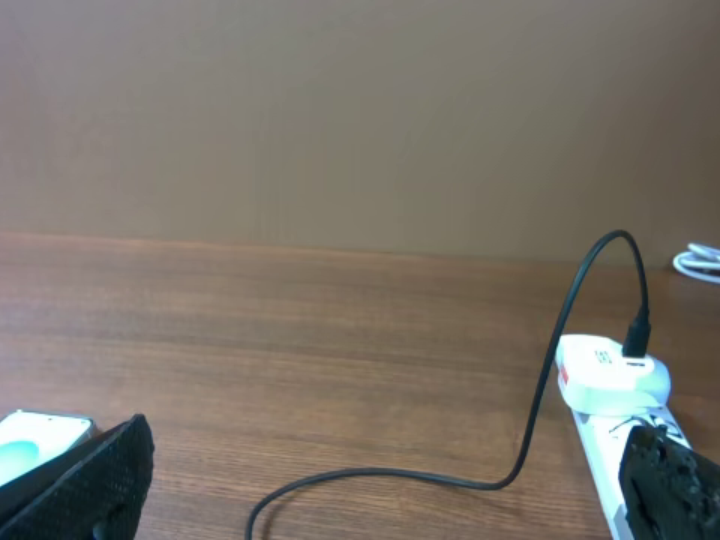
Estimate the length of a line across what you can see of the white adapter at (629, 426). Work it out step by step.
Actual size ≈ 6.5 cm
Opposite edges: (582, 443), (670, 412)
Size in the image = sqrt((670 - 582)^2 + (443 - 412)^2) = 93 px
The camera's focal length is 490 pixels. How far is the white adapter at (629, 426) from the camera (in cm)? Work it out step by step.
Distance from the camera = focal length * actual size / size in the image = 490 * 6.5 / 93 = 34.2 cm
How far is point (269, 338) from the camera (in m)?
0.459
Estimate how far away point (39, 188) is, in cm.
64.8
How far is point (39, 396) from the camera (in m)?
0.377
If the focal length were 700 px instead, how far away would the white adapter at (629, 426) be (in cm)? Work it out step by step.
Distance from the camera = focal length * actual size / size in the image = 700 * 6.5 / 93 = 48.9 cm
